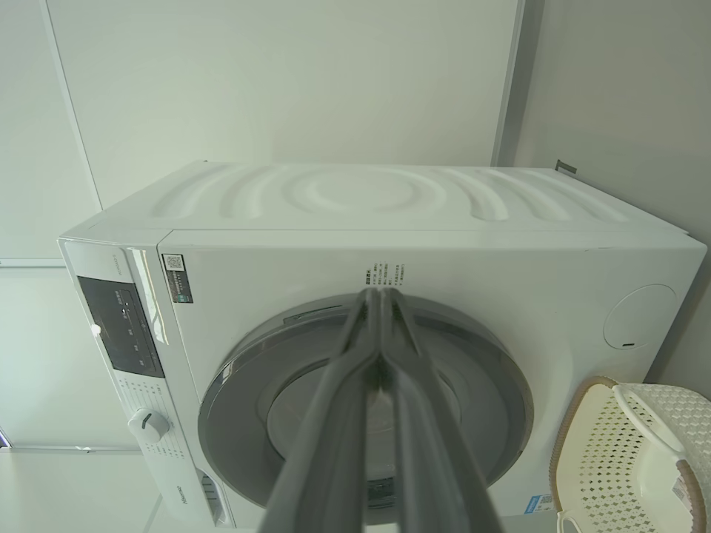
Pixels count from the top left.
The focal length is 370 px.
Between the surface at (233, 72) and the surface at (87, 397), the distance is 117.5 centimeters.
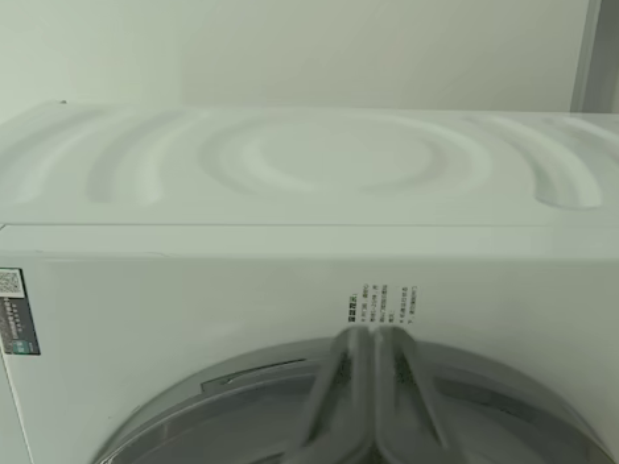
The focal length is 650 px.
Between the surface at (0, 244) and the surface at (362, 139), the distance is 34.8 centimeters.
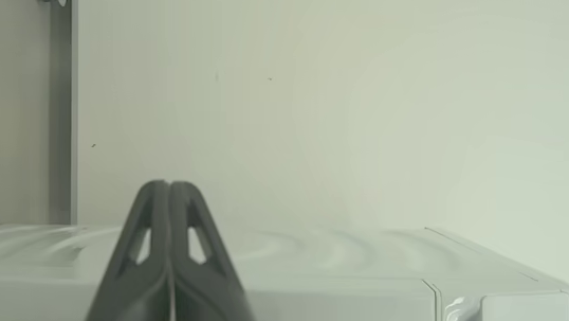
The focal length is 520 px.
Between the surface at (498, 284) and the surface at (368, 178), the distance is 46.1 centimeters.
